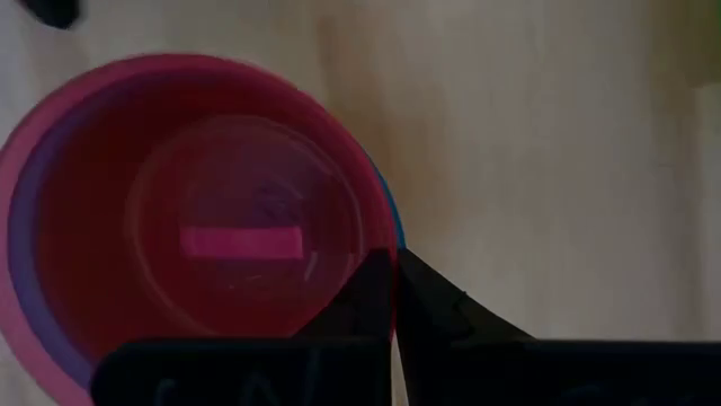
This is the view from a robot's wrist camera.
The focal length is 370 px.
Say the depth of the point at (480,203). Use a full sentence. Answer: The point at (480,203) appears at a camera distance of 154 millimetres.
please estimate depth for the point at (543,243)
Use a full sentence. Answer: Along the camera's viewing axis, the point at (543,243) is 155 millimetres out.
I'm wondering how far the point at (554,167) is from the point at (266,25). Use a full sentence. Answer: distance from the point at (266,25) to the point at (554,167) is roughly 131 millimetres
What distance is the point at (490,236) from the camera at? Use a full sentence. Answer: In camera coordinates, the point at (490,236) has a depth of 157 millimetres.
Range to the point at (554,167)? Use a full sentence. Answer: From the viewpoint of this photo, the point at (554,167) is 147 millimetres away.
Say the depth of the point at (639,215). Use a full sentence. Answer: The camera is separated from the point at (639,215) by 148 millimetres.
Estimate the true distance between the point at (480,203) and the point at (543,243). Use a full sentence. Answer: Between the point at (480,203) and the point at (543,243), the distance is 32 millimetres.
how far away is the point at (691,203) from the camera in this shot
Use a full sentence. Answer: The point at (691,203) has a depth from the camera of 144 millimetres.
